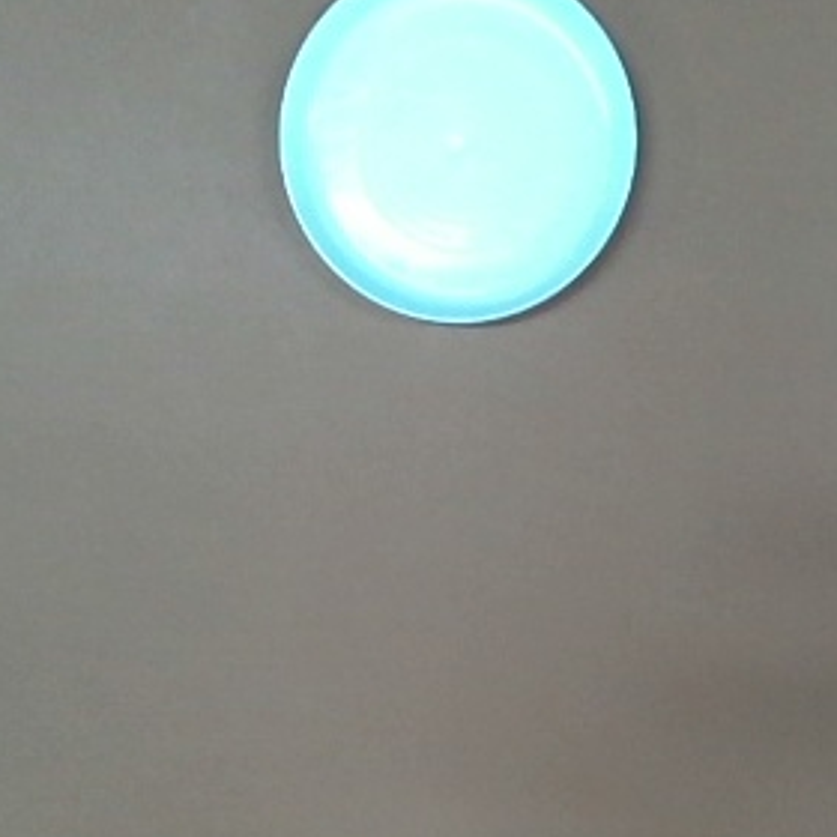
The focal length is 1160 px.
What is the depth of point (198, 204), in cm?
62.3
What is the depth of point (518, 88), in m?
0.603
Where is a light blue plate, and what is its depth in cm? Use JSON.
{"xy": [455, 112], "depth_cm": 60.6}
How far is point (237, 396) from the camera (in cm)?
63.8
